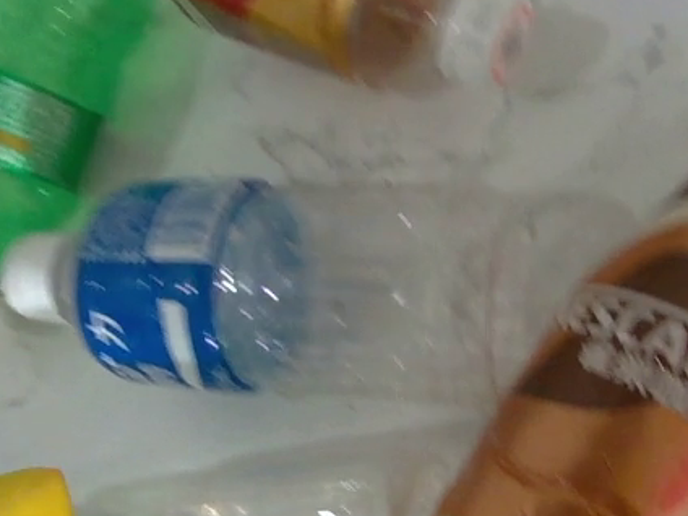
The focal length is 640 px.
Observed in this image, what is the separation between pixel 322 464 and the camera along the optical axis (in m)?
0.209

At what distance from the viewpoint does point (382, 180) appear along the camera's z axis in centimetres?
22.6

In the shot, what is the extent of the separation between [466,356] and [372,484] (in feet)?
0.165

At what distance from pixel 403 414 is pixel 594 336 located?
3.12 inches

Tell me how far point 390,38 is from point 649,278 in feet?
0.349

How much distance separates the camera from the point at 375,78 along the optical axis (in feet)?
0.704

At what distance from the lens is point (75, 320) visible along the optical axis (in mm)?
183

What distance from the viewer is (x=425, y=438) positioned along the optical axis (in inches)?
7.83

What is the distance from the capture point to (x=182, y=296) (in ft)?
0.554

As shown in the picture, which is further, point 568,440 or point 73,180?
point 73,180

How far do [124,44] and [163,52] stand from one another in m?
0.022

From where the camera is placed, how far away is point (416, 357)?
0.206 m

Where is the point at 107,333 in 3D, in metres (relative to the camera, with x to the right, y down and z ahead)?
(-0.065, 0.021, 0.179)

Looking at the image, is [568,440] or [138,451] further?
[138,451]

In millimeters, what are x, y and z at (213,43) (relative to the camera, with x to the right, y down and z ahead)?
(-53, -88, 266)

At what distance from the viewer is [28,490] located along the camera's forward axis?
0.086 m

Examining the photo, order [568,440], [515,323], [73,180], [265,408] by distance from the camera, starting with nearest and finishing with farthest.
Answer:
1. [568,440]
2. [515,323]
3. [265,408]
4. [73,180]

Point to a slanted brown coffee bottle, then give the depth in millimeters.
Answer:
(645, 399), 130 millimeters
